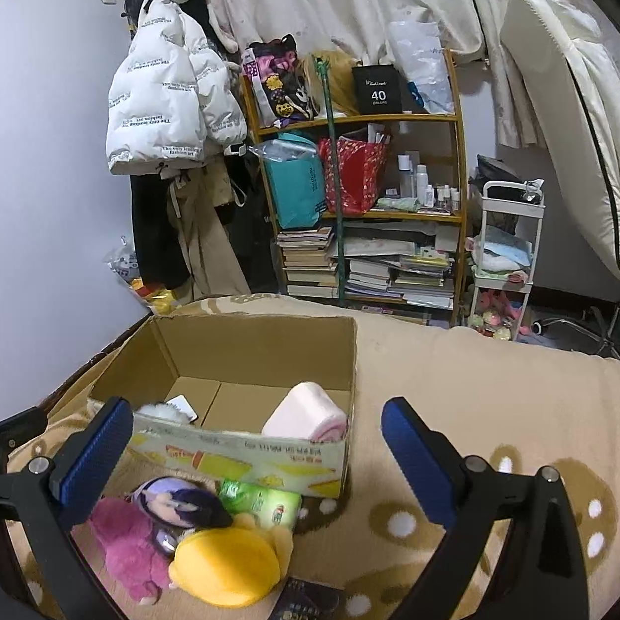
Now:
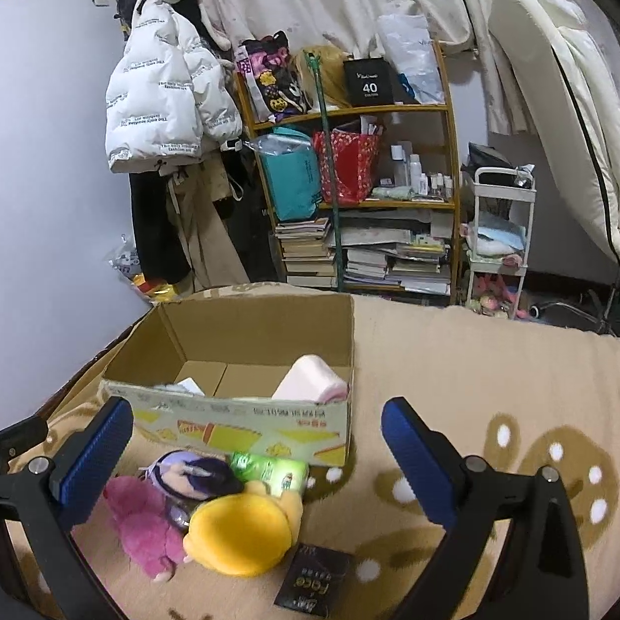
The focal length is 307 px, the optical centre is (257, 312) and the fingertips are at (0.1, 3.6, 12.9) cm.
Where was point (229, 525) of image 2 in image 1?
[215, 555]
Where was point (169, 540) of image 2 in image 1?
[154, 566]
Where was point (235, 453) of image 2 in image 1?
[225, 480]
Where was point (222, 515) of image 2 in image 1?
[209, 545]
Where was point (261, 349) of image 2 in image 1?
[257, 368]
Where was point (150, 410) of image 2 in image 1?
[137, 433]
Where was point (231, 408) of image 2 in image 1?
[220, 441]
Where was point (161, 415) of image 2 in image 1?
[148, 439]
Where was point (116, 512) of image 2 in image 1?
[101, 534]
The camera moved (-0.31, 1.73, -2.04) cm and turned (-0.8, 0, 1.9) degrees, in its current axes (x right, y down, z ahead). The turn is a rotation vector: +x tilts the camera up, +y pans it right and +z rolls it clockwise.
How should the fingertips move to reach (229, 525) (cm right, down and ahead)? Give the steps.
Match in image 1: (215, 555)
Lens distortion: too large to triangulate
Estimated depth: about 19.3 cm
Right of the camera: about -2.2 cm
Down from the camera: about 16.3 cm
From the fingertips = (right, down, depth) - fingertips = (-2.2, 16.3, 19.3) - (0.1, 3.6, 12.9) = (-2.3, 12.7, 6.4) cm
Is that point where the fingertips would close? no
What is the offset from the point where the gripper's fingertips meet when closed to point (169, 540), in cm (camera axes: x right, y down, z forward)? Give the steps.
Match in image 1: (154, 566)
Lens distortion: too large to triangulate
Estimated depth: about 21.2 cm
Right of the camera: about -7.9 cm
Down from the camera: about 20.5 cm
From the fingertips = (right, down, depth) - fingertips = (-7.9, 20.5, 21.2) - (0.1, 3.6, 12.9) = (-8.0, 16.9, 8.3) cm
Is that point where the fingertips would close? no
